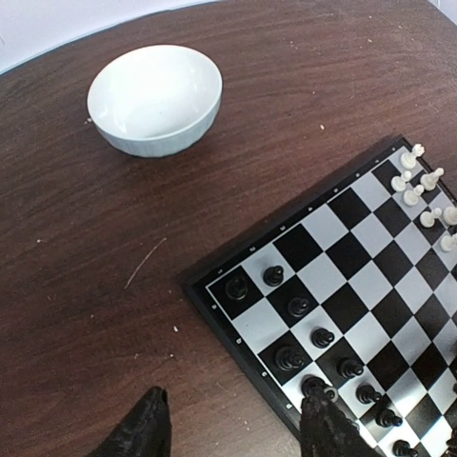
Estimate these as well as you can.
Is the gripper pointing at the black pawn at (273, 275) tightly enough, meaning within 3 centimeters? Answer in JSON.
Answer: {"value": false}
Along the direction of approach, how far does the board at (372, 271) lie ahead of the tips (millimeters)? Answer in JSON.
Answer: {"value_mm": 159}
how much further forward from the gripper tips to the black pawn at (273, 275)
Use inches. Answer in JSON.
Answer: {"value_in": 5.9}
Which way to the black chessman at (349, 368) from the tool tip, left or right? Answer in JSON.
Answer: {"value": "right"}
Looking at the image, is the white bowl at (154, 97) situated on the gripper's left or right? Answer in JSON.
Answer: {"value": "left"}
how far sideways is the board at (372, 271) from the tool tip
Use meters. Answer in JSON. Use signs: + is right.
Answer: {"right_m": 0.117}
